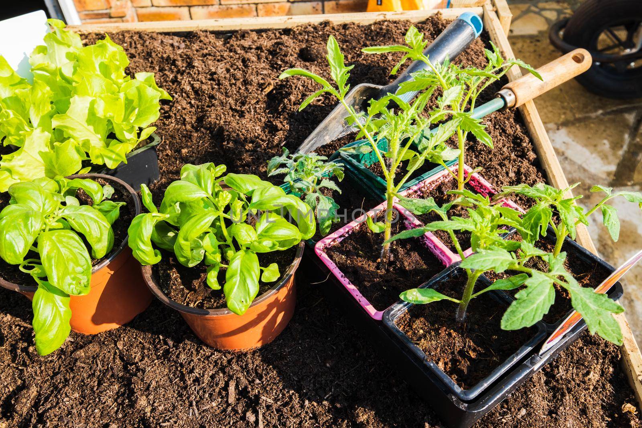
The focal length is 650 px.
What distance is the terracotta plastic pot @ (x=245, y=324) from the camera at? (in metres) Roughly is fine. Just the number.
0.55
Can you tell how far the pink plastic seedling tray @ (x=350, y=228) is from the camera? (in metres) Roughly is fine. Just the number.
0.58
how far past the black plastic pot @ (x=435, y=367) is the metal garden trowel @ (x=376, y=92), depth-wise
(in metres) Roughly is fine. Just the number.
0.23
